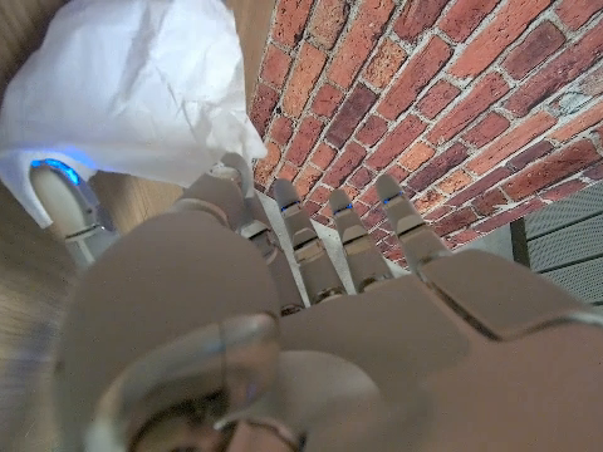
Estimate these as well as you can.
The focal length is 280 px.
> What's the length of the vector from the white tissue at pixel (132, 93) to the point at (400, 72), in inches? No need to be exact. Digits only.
23
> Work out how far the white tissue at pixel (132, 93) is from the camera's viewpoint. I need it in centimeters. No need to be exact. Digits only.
14
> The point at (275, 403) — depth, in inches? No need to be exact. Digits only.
2
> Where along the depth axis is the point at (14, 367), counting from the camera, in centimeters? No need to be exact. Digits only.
22
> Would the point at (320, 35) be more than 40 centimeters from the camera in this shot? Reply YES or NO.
YES
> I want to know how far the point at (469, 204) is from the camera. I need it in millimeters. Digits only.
833
